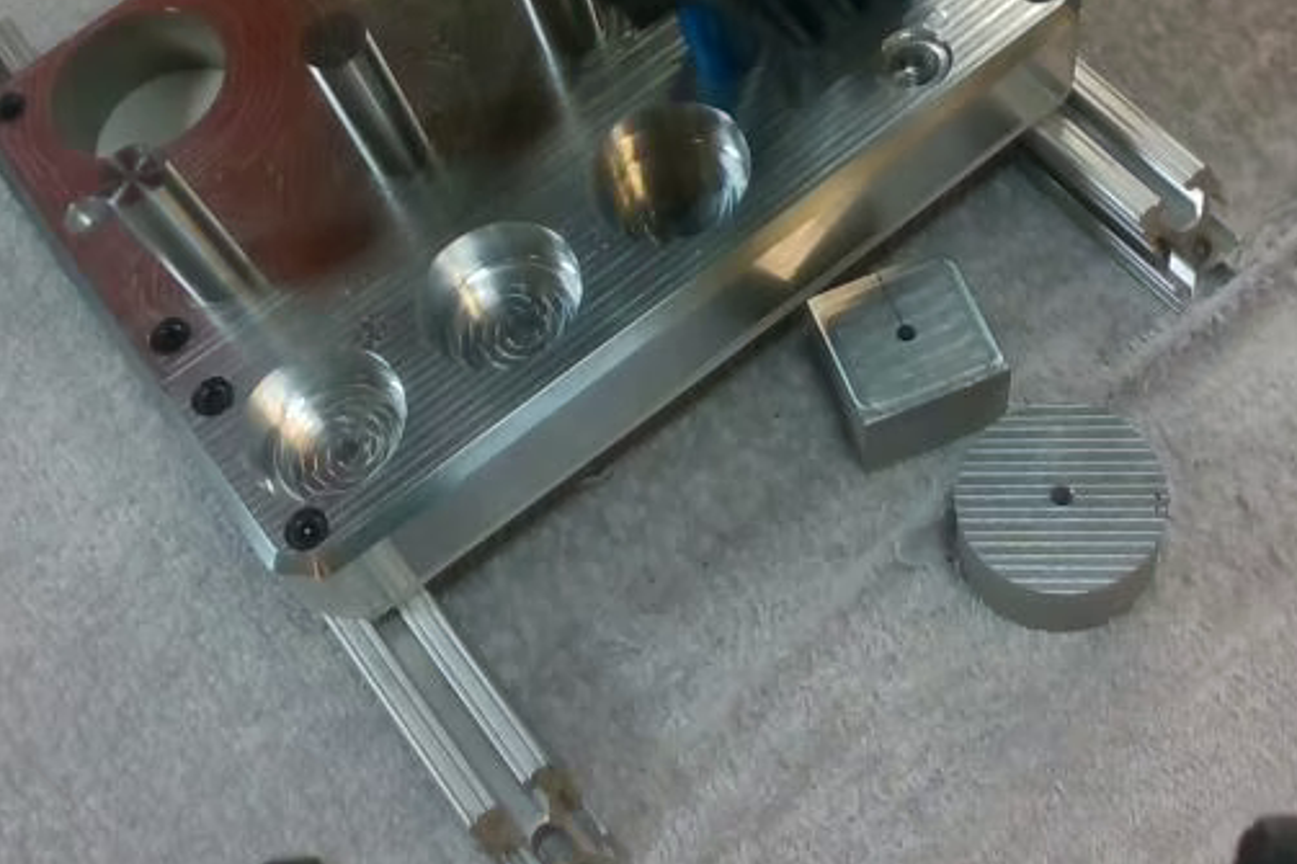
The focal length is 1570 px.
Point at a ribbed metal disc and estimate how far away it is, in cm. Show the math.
Pixel: (1061, 488)
Opposite edges: (1061, 406), (1061, 630)
Span in the image = 630 - 406 = 224 px
Actual span ~ 5.4 cm
Distance = focal length * actual span / span in the image = 1570 * 5.4 / 224 = 37.8 cm
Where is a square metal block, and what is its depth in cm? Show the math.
Pixel: (916, 362)
Opposite edges: (884, 273), (944, 443)
Span in the image = sqrt((944 - 884)**2 + (443 - 273)**2) = 180 px
Actual span ~ 4.6 cm
Distance = focal length * actual span / span in the image = 1570 * 4.6 / 180 = 40.1 cm
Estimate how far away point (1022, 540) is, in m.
0.369
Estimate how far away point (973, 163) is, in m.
0.418
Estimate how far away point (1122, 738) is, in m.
0.373
